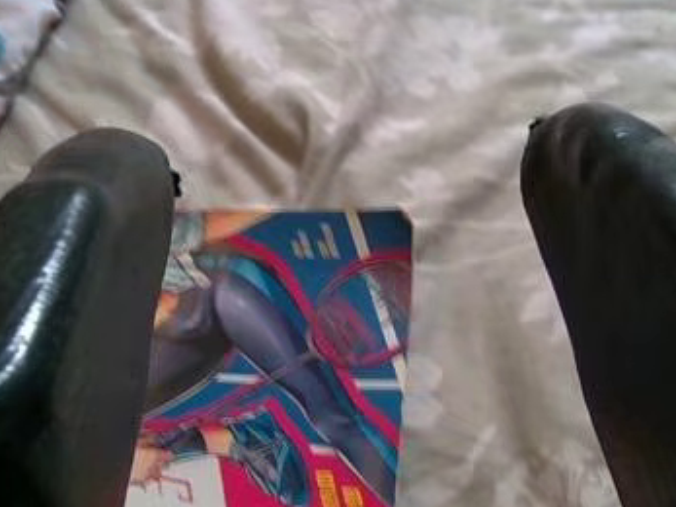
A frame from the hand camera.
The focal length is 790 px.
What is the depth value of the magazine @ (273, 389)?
11.4 inches
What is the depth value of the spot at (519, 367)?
12.1 inches
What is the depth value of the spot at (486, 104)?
15.6 inches
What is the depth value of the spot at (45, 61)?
16.4 inches
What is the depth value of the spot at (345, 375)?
11.4 inches
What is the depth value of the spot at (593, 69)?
16.1 inches
